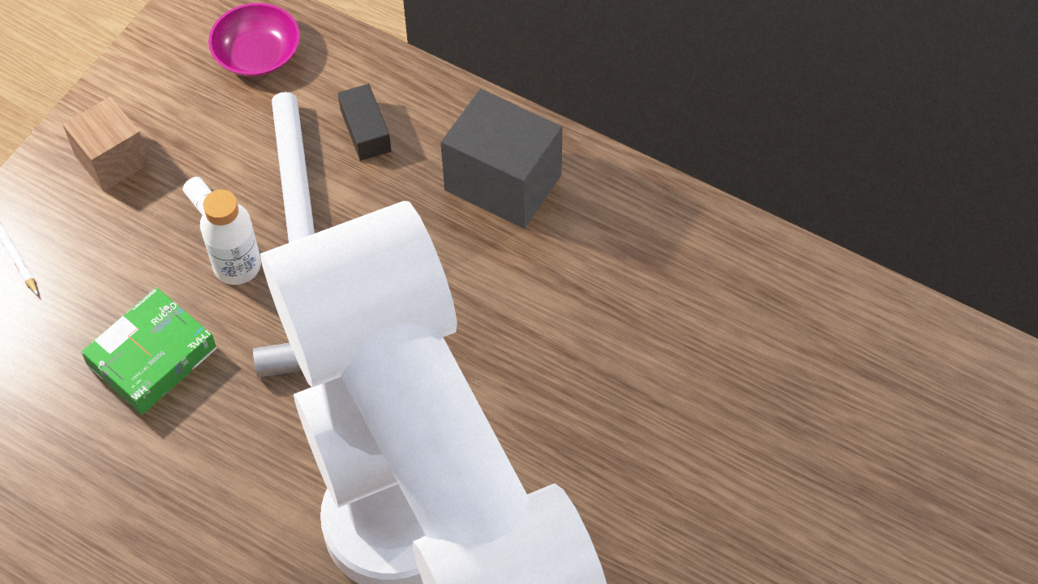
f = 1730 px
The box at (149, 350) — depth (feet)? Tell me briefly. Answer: Somewhere near 5.1 feet.
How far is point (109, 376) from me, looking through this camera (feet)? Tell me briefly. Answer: About 5.1 feet from the camera.
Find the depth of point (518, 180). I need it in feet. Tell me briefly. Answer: Somewhere near 5.2 feet.
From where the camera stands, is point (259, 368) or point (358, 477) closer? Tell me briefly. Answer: Pretty sure it's point (358, 477).
